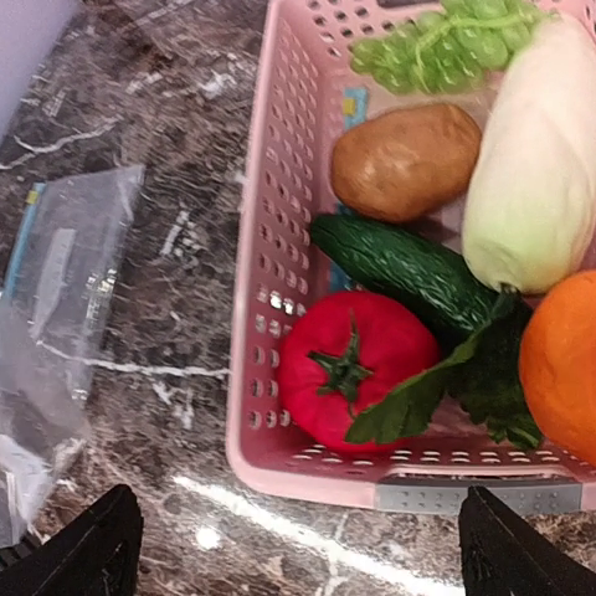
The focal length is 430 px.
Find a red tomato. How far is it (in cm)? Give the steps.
Position in the image: (358, 342)
Edges: (314, 437), (389, 298)
Size in the image = √((389 − 314)² + (437 − 298)²) = 158 px
Real size ≈ 7.1 cm
Distance from the camera = focal length × real size / size in the image = 430 × 7.1 / 158 = 19.3 cm
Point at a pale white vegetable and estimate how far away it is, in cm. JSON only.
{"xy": [538, 183], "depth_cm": 15.3}
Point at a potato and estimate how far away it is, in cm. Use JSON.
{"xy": [402, 164], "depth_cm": 20.3}
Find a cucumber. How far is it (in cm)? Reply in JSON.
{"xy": [391, 261], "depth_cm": 21.2}
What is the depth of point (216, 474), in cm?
26.2
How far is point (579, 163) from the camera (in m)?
0.150
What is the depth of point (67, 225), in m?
0.372
